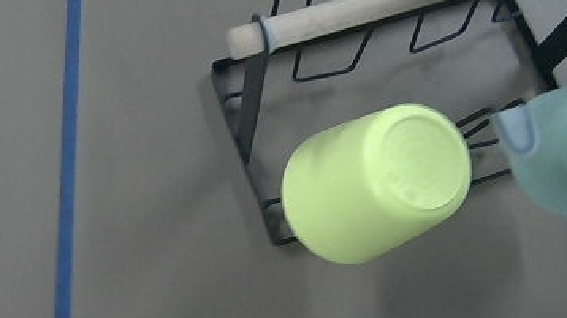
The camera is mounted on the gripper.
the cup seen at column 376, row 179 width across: 2.4 inches
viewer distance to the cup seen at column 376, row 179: 12.9 inches
